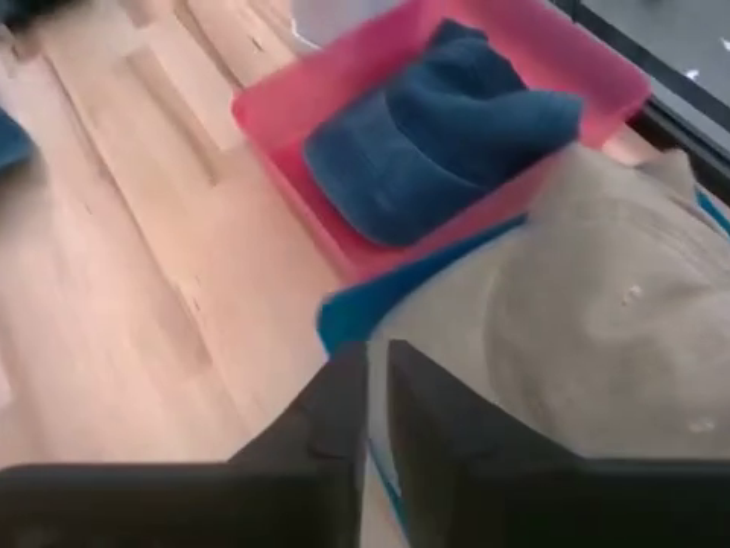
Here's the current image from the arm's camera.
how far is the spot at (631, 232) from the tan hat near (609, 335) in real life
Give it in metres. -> The tan hat near (609, 335) and the spot at (631, 232) are 0.049 m apart.
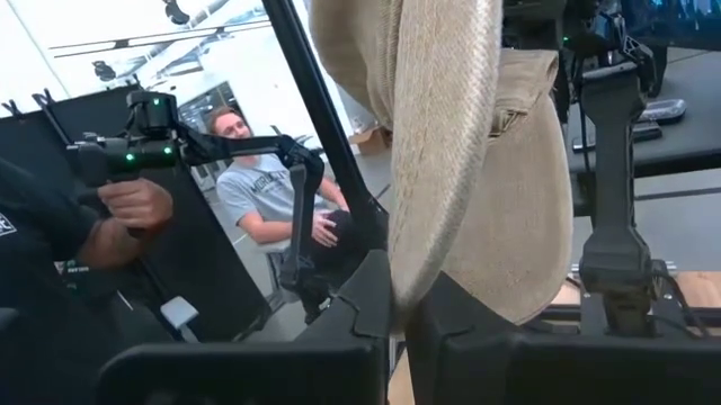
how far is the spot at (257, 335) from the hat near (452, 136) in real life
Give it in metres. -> The hat near (452, 136) and the spot at (257, 335) are 2.769 m apart.
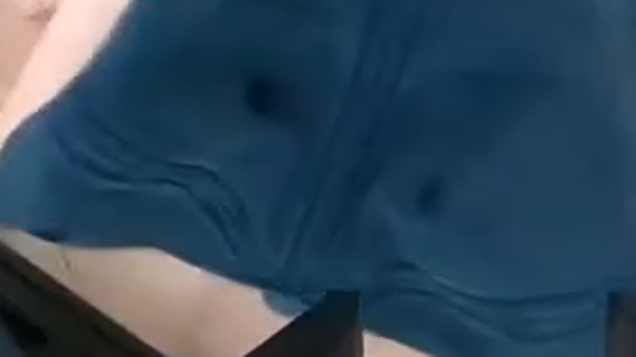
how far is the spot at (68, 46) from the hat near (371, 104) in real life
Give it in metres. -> The hat near (371, 104) and the spot at (68, 46) are 0.108 m apart.
